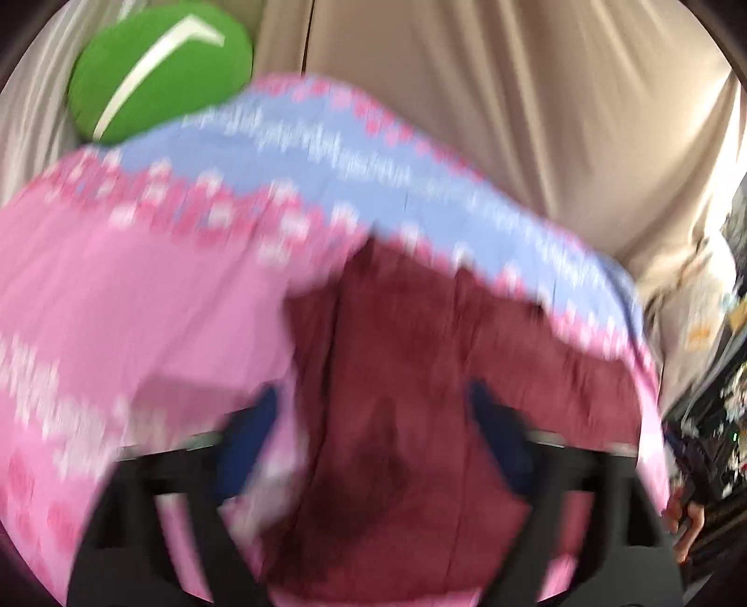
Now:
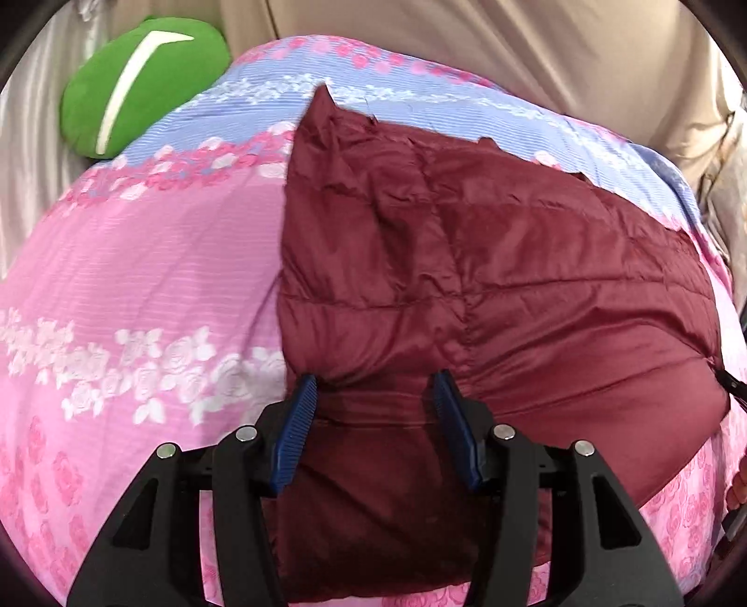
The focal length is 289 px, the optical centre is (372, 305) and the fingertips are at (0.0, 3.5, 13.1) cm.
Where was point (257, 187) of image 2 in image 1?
[252, 273]
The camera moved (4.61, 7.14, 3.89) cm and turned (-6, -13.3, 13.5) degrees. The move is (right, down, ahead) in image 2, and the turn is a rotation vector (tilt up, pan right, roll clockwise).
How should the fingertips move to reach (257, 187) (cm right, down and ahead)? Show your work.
In image 1: (252, 273)
Lens distortion: too large to triangulate
Depth ≈ 24.4 cm
Right of the camera ≈ -11.1 cm
Down from the camera ≈ -11.2 cm
From the fingertips = (right, down, depth) - fingertips = (-11.1, -11.2, 24.4) - (0.0, 3.5, 13.1) = (-11.1, -14.7, 11.3) cm
Between the fingers? no
